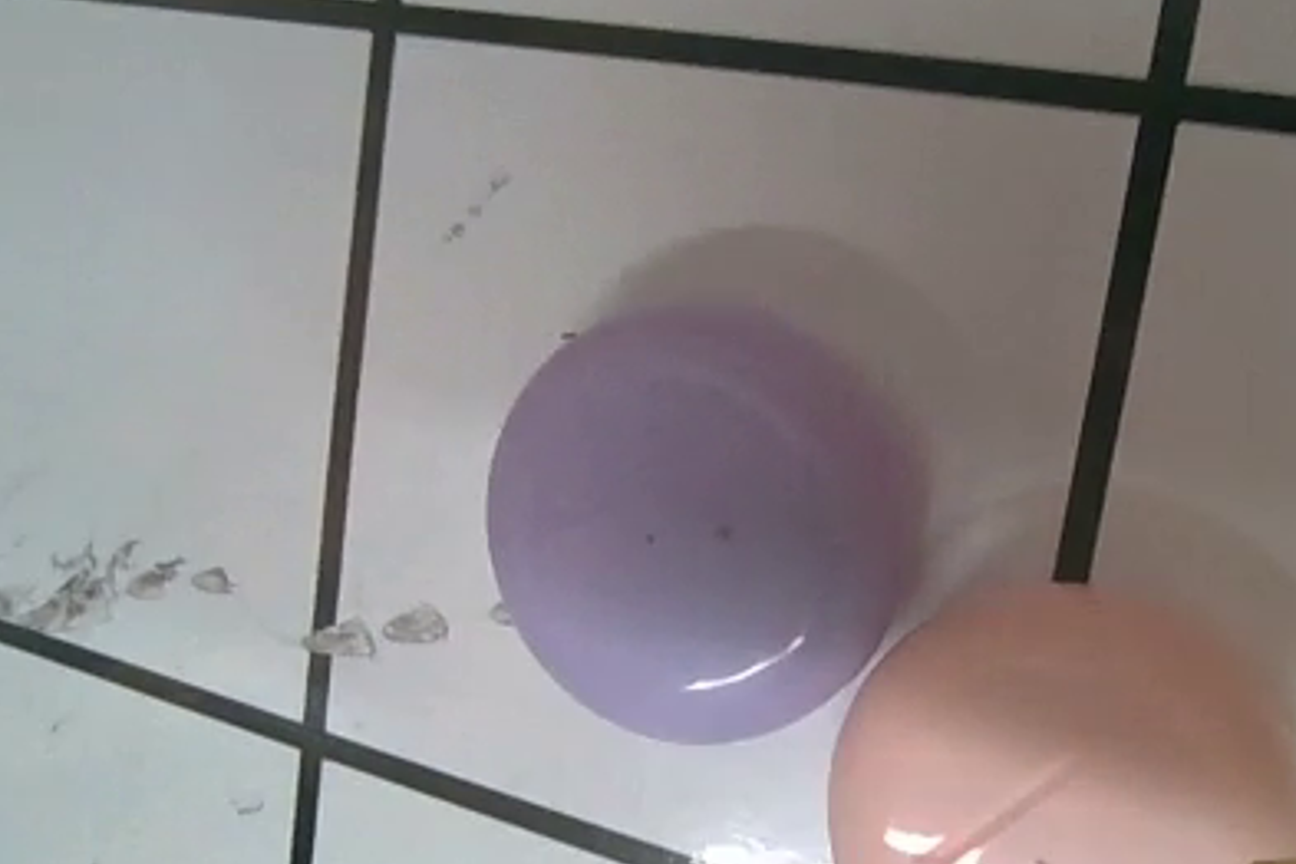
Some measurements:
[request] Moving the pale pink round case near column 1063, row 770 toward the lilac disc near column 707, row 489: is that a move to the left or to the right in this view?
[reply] Left.
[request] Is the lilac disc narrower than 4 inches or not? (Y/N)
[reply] Y.
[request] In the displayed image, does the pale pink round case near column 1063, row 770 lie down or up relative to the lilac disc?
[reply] Down.
